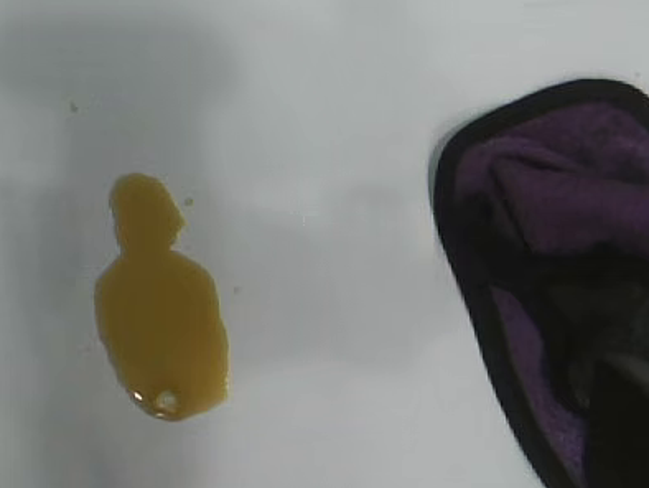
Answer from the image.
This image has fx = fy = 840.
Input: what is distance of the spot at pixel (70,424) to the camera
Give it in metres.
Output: 0.294 m
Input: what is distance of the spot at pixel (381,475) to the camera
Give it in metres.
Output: 0.270 m
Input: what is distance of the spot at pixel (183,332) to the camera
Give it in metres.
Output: 0.286 m
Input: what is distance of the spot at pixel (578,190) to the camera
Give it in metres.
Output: 0.255 m
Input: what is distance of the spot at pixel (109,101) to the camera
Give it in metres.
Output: 0.305 m
